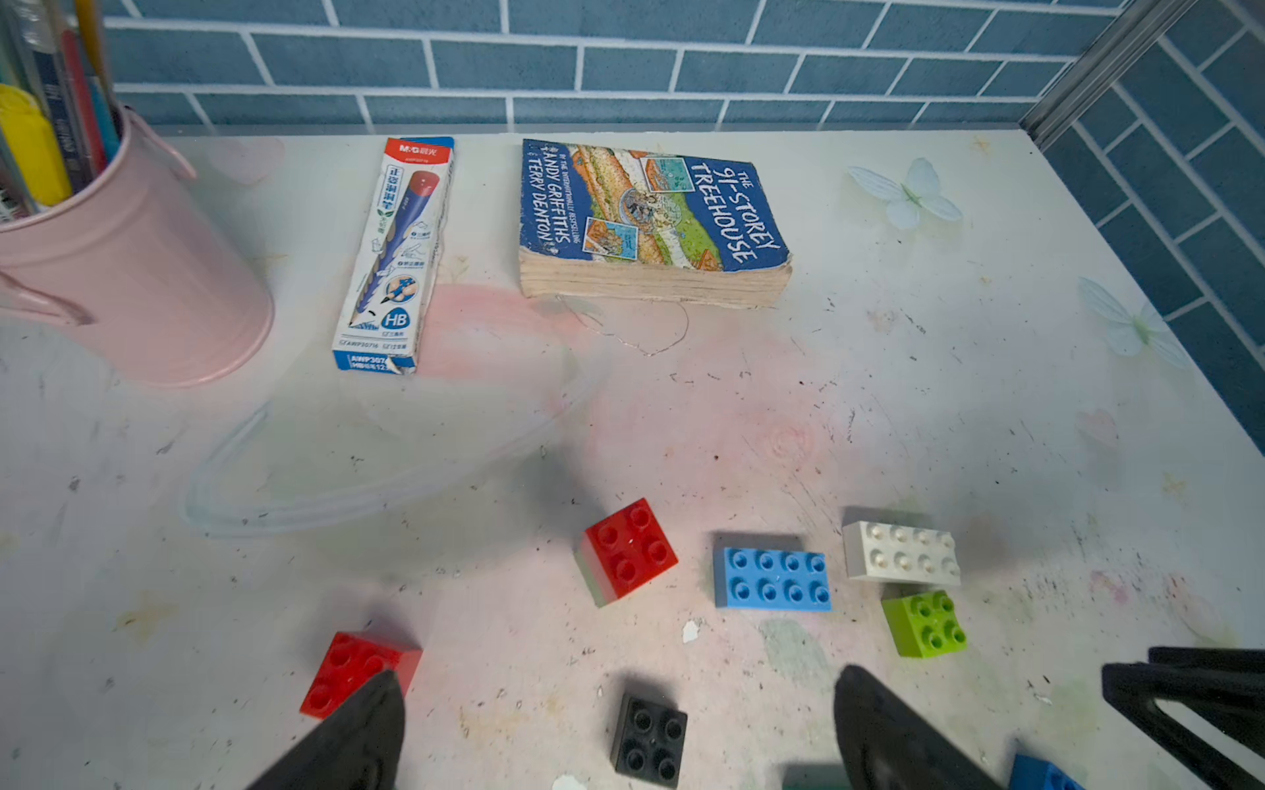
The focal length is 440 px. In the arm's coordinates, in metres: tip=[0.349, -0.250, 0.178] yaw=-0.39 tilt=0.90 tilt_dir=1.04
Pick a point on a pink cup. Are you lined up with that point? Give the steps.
Pink cup: pixel (120, 267)
Spot straight below the gripper: (563, 651)
Offset right in the picture ≈ -0.215 m
Offset up in the picture ≈ 0.153 m
Picture right, in the arm's axes = (cos(yaw), sin(yaw)) = (cos(-0.39), sin(-0.39)) = (0.925, -0.380)
Picture up, in the arm's axes = (-sin(yaw), cos(yaw)) = (0.380, 0.925)
Move = offset right × picture right + offset up × picture up = -0.215 × (0.925, -0.380) + 0.153 × (0.380, 0.925) = (-0.141, 0.223) m
Goal = tip + move = (0.349, -0.250) + (-0.141, 0.223) = (0.208, -0.027) m
Distance to move = √((-0.141)² + 0.223²) = 0.264 m
Lined up (within 0.02 m)? 0.264 ≥ 0.02, so no
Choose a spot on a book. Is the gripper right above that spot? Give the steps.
Book: pixel (639, 223)
Spot straight below the gripper: (563, 651)
Offset right in the picture ≈ 0.041 m
Offset up in the picture ≈ 0.269 m
Picture right, in the arm's axes = (cos(yaw), sin(yaw)) = (cos(-0.39), sin(-0.39)) = (0.925, -0.380)
Picture up, in the arm's axes = (-sin(yaw), cos(yaw)) = (0.380, 0.925)
Move = offset right × picture right + offset up × picture up = 0.041 × (0.925, -0.380) + 0.269 × (0.380, 0.925) = (0.140, 0.233) m
Goal = tip + move = (0.349, -0.250) + (0.140, 0.233) = (0.489, -0.017) m
Distance to move = √(0.140² + 0.233²) = 0.272 m
Lined up (within 0.02 m)? 0.272 ≥ 0.02, so no
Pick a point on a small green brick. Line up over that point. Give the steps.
Small green brick: pixel (929, 634)
Spot straight below the gripper: (563, 651)
Offset right in the picture ≈ 0.209 m
Offset up in the picture ≈ 0.007 m
Picture right, in the arm's axes = (cos(yaw), sin(yaw)) = (cos(-0.39), sin(-0.39)) = (0.925, -0.380)
Picture up, in the arm's axes = (-sin(yaw), cos(yaw)) = (0.380, 0.925)
Move = offset right × picture right + offset up × picture up = 0.209 × (0.925, -0.380) + 0.007 × (0.380, 0.925) = (0.196, -0.073) m
Goal = tip + move = (0.349, -0.250) + (0.196, -0.073) = (0.545, -0.323) m
Distance to move = √(0.196² + (-0.073)²) = 0.209 m
Already lined up (within 0.02 m)? 0.209 ≥ 0.02, so no
